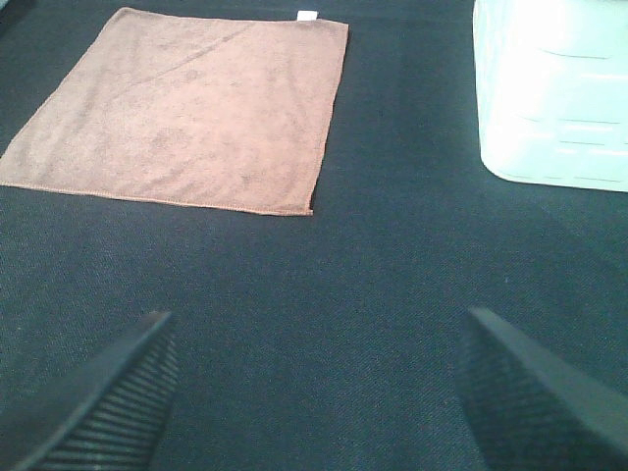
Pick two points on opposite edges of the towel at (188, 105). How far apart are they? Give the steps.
Real size ≈ 31.8 cm
Endpoints: (54, 92), (330, 120)
Apparent size = √((330 − 54)² + (120 − 92)²) = 277 px
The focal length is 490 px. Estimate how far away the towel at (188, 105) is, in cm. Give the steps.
Depth = focal length × real size / apparent size = 490 × 31.8 / 277 = 56.3 cm
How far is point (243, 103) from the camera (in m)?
0.546
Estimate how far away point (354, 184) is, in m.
0.467
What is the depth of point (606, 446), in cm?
6.5
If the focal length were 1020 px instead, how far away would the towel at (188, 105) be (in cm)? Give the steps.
Depth = focal length × real size / apparent size = 1020 × 31.8 / 277 = 117.1 cm
